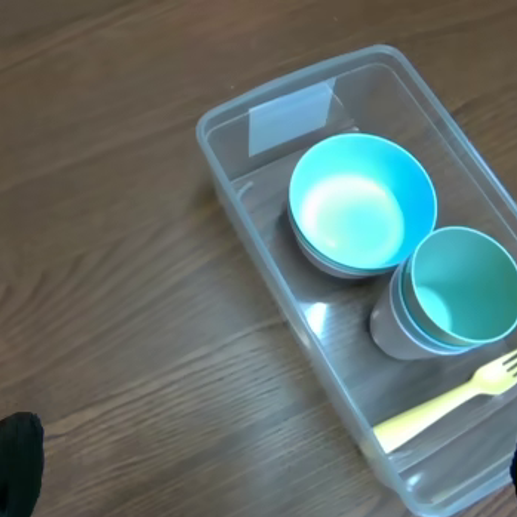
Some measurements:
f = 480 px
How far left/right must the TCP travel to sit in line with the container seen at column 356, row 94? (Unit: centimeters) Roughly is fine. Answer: Approximately 7 centimeters right.
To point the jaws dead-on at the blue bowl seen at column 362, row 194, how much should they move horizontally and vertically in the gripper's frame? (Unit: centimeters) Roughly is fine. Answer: The gripper should go 7 centimeters right and 6 centimeters down.
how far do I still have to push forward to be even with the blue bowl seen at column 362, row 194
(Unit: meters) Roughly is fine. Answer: Around 0.35 meters forward.
